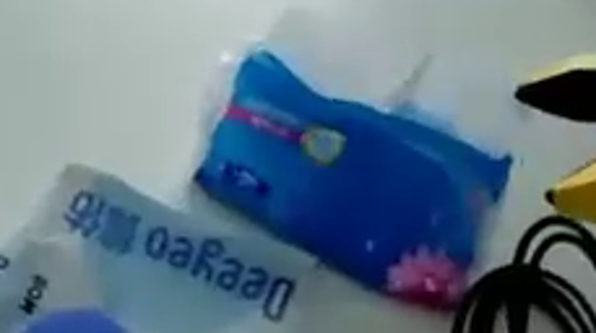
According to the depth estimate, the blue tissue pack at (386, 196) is 0.24 m from the camera.
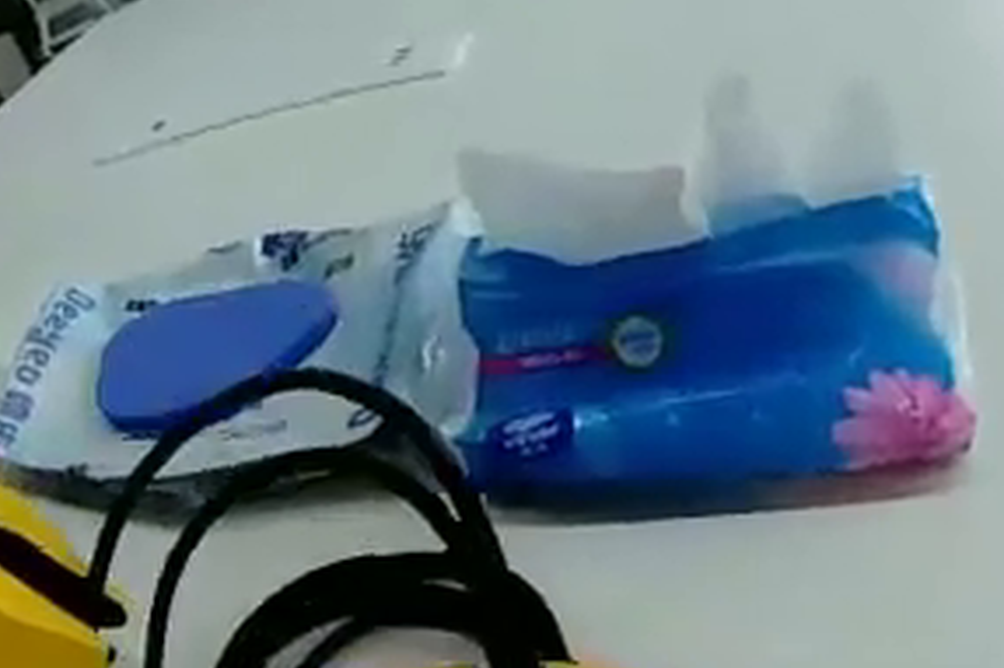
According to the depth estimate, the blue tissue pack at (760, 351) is 0.18 m from the camera.
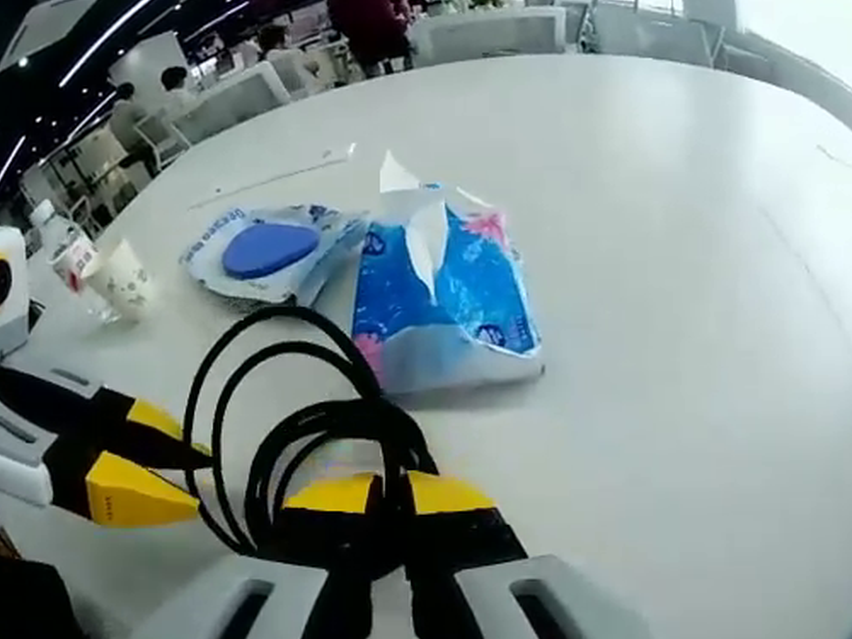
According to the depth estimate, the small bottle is 0.30 m from the camera.
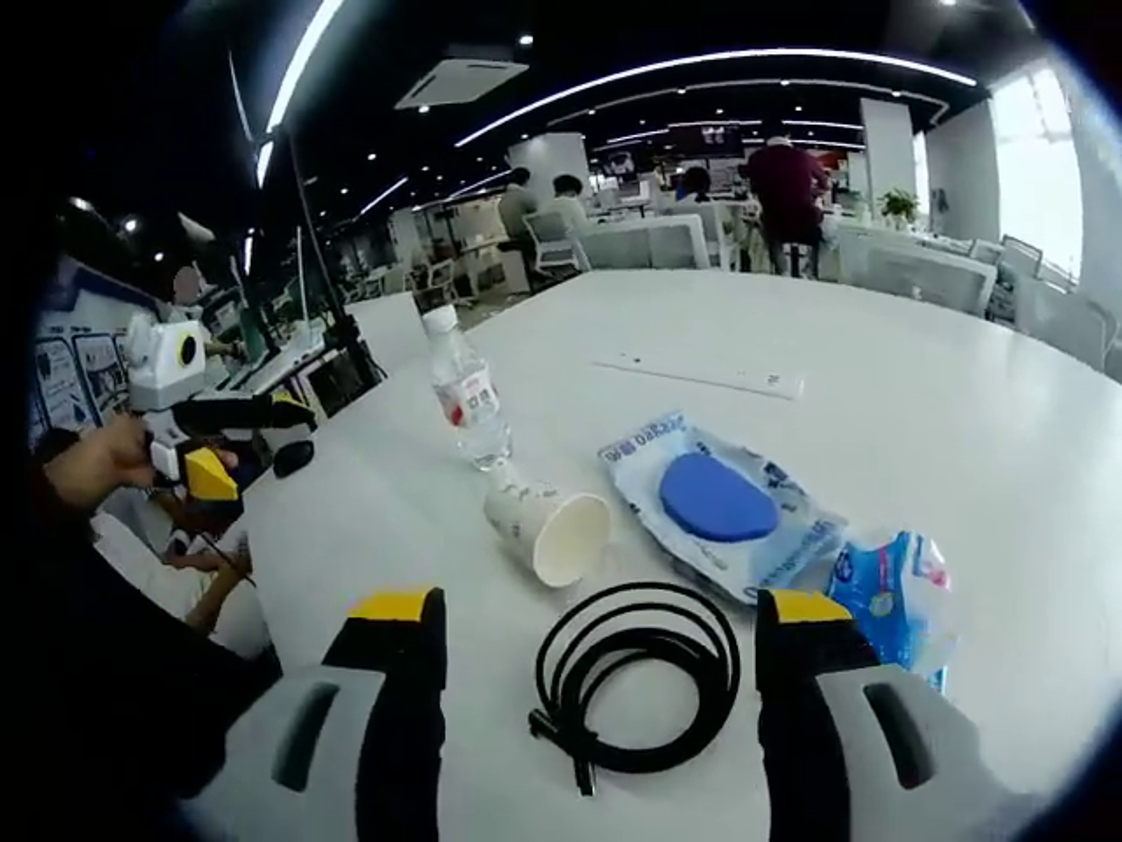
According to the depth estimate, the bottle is 0.34 m from the camera.
